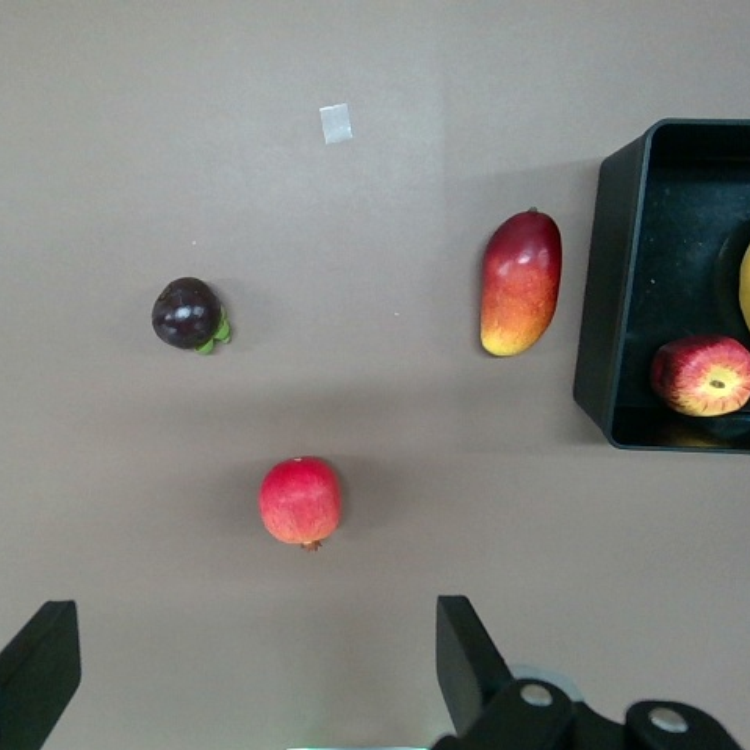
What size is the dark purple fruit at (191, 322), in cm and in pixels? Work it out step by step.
Real size ≈ 6.8 cm
Edge pixels: (169, 285), (208, 351)
Size in the image = √((208 − 169)² + (351 − 285)²) = 77 px
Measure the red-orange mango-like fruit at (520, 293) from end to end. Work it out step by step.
Real size ≈ 11.6 cm
Edge pixels: (518, 353), (524, 211)
Size in the image = √((524 − 518)² + (353 − 211)²) = 142 px
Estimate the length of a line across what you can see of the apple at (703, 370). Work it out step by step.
Real size ≈ 6.5 cm
Edge pixels: (703, 335), (703, 415)
Size in the image = 415 − 335 = 80 px
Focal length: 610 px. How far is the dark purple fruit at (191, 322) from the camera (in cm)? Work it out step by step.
Depth = focal length × real size / size in the image = 610 × 6.8 / 77 = 53.9 cm
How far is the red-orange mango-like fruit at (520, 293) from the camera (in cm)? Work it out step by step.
Depth = focal length × real size / size in the image = 610 × 11.6 / 142 = 49.8 cm
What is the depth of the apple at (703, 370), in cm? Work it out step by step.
Depth = focal length × real size / size in the image = 610 × 6.5 / 80 = 49.6 cm
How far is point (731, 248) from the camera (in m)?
0.521
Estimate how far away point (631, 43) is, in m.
0.492
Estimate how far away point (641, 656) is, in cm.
60.8
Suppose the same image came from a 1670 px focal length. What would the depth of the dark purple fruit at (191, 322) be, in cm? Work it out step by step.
Depth = focal length × real size / size in the image = 1670 × 6.8 / 77 = 147.5 cm
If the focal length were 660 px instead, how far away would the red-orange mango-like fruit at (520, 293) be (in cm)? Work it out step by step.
Depth = focal length × real size / size in the image = 660 × 11.6 / 142 = 53.9 cm
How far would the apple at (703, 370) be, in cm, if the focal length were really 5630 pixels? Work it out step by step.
Depth = focal length × real size / size in the image = 5630 × 6.5 / 80 = 457.4 cm
